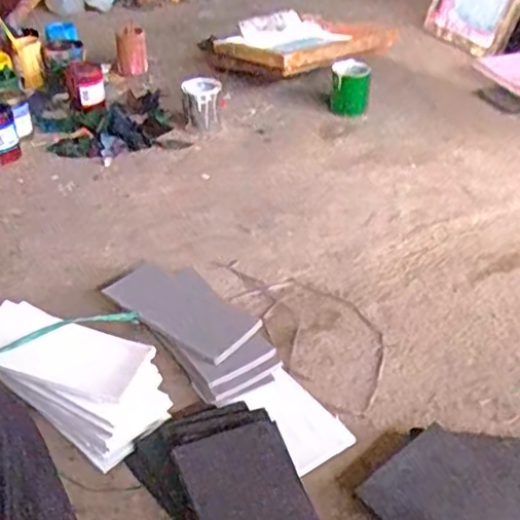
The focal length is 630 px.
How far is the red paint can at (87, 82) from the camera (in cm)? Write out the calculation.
Endpoints: (85, 61), (85, 109)
Real size ~ 13.9 cm
Size in pixels = 109 - 61 = 48 px
Distance = focal length * real size / size in pixels = 630 * 13.9 / 48 = 182.4 cm
